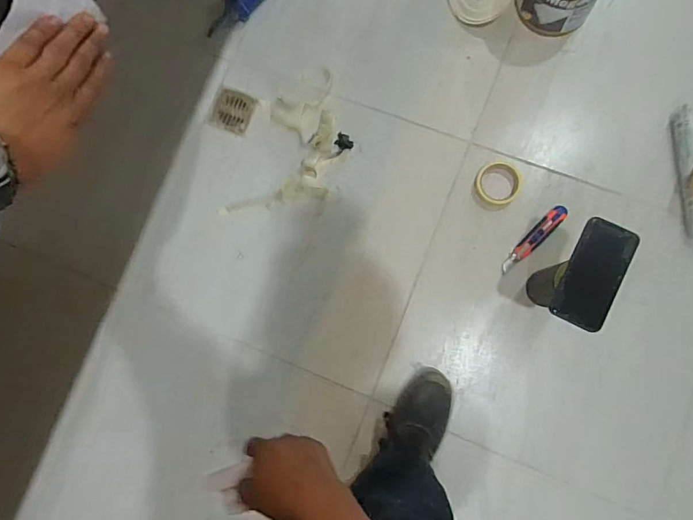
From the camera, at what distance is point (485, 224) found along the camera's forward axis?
94.2 centimetres

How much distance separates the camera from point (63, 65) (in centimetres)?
40.6

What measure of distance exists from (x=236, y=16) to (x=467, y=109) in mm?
597

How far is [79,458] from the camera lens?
1.061 meters

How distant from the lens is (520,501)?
84.6 cm

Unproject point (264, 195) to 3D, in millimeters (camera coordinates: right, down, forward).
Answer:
(-186, -149, 1023)

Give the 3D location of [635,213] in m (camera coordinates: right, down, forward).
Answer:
(0.626, -0.102, 0.908)

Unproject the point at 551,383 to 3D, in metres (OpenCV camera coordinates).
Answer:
(0.435, 0.262, 0.901)

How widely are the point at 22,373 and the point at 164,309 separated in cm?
33.8

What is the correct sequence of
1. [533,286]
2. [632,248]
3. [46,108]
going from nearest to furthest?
1. [46,108]
2. [632,248]
3. [533,286]

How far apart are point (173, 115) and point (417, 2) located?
63.3 centimetres

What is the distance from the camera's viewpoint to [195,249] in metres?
1.049

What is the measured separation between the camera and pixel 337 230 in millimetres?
974

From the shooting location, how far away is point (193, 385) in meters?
1.004

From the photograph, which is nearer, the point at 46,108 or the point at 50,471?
the point at 46,108

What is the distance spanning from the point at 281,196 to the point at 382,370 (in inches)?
17.74

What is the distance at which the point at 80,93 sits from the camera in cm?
42.4

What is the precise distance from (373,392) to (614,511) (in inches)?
20.97

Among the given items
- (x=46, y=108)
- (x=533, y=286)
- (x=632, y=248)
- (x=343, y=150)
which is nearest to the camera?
(x=46, y=108)

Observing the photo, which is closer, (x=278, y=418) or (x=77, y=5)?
(x=77, y=5)

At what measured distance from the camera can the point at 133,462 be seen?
1065 millimetres

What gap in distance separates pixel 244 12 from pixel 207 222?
0.516 m

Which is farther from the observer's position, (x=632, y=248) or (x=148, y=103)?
(x=148, y=103)
